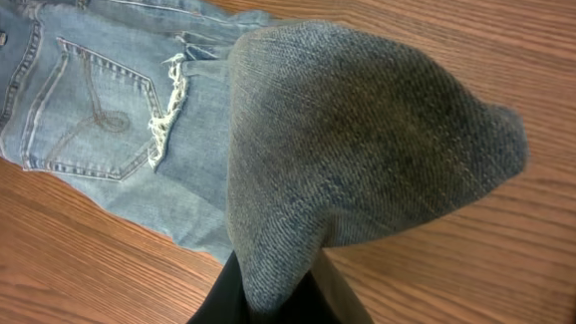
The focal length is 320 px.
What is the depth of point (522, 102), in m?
0.253
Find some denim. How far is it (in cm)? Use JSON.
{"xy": [278, 139], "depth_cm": 7.6}
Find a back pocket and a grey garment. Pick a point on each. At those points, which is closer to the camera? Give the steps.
Back pocket: pixel (87, 138), depth: about 34.0 cm
Grey garment: pixel (371, 148), depth: about 6.9 cm
Comparison: 6.9 < 34.0
Answer: grey garment
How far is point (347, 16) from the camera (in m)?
0.286
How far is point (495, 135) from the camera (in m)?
0.063
